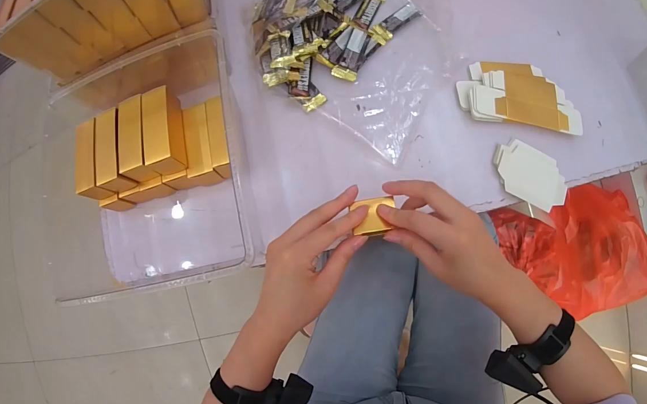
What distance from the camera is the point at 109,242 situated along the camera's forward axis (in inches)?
17.49

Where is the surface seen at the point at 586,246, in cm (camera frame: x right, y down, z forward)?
(75.9, 12.4, 80.6)

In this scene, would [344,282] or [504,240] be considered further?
[504,240]

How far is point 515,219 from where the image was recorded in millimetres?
808

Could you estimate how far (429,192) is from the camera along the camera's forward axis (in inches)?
12.04

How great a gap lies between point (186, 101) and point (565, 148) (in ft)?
1.806

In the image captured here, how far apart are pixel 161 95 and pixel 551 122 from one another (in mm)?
529

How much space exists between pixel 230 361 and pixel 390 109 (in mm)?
365

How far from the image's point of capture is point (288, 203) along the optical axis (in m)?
0.447

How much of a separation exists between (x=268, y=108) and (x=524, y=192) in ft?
1.210

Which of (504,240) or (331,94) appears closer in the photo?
(331,94)

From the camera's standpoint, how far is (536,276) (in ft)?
2.509

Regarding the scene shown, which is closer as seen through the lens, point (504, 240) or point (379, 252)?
point (379, 252)

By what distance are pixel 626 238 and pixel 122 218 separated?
1.165m

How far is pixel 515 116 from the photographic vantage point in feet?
1.421

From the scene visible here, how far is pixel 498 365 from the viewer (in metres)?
0.297

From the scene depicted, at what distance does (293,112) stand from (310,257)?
23.6 cm

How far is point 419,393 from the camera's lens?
0.476 meters

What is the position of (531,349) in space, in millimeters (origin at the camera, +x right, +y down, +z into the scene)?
(211, 152, 291)

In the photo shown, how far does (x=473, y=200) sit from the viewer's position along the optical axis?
1.438 ft

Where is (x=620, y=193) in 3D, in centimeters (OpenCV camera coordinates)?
(90.5, -3.6, 79.5)
